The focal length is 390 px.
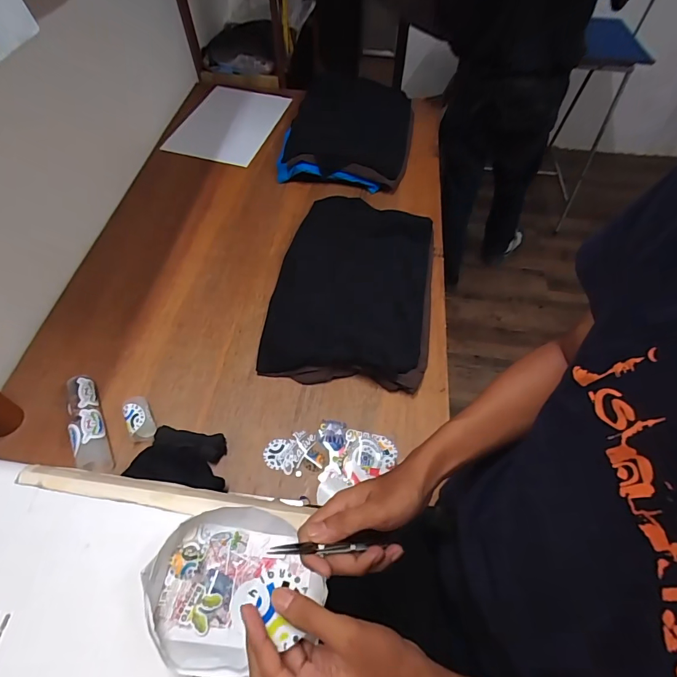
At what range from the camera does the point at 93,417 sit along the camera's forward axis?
2.364 feet

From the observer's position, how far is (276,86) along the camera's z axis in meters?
1.49

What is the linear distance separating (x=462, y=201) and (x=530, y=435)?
177.2cm

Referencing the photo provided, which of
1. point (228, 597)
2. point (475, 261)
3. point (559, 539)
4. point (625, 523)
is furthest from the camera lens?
point (475, 261)

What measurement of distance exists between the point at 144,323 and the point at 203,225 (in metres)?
0.31

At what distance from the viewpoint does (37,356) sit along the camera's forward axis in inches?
31.92

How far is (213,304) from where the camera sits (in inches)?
35.76

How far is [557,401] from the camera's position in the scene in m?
0.35

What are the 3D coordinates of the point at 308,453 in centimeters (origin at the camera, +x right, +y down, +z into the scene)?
(-5.6, 21.4, 73.3)

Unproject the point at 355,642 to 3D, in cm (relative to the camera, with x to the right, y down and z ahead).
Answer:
(1.2, 22.0, 28.5)

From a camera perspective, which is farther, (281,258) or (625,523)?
(281,258)

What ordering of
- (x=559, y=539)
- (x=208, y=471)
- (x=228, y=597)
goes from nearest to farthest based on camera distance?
(x=559, y=539) < (x=228, y=597) < (x=208, y=471)

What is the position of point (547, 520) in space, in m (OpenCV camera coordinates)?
(0.181, 0.157, 0.342)

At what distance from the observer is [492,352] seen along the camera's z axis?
179.7 cm

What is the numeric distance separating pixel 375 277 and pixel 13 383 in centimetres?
82.5

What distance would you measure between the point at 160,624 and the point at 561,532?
440 mm

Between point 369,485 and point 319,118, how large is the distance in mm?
1474

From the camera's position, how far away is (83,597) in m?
0.47

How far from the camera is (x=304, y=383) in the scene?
2.650 ft

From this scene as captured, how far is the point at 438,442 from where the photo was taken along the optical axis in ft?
1.35

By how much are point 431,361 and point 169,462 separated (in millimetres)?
547

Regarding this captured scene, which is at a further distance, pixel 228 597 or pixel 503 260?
pixel 503 260

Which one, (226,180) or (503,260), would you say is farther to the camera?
(503,260)
